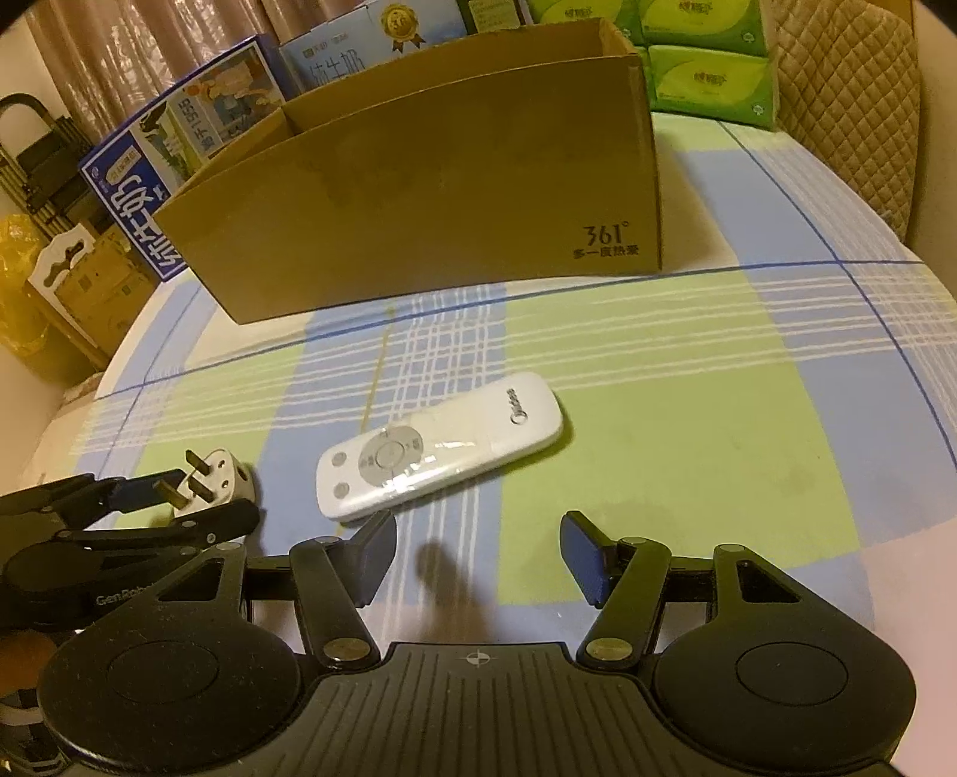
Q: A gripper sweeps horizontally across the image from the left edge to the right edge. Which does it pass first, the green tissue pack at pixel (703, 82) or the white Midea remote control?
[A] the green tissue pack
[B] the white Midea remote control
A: [B]
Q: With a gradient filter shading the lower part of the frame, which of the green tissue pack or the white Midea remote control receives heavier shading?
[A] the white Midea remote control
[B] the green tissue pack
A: [A]
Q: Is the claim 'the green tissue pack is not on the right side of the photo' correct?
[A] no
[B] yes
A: [A]
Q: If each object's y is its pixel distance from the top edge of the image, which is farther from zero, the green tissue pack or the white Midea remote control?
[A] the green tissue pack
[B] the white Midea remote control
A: [B]
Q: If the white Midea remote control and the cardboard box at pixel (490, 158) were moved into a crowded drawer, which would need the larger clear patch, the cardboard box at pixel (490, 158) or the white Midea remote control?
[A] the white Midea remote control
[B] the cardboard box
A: [B]
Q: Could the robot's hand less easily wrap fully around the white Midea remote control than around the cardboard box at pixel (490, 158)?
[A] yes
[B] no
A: [B]
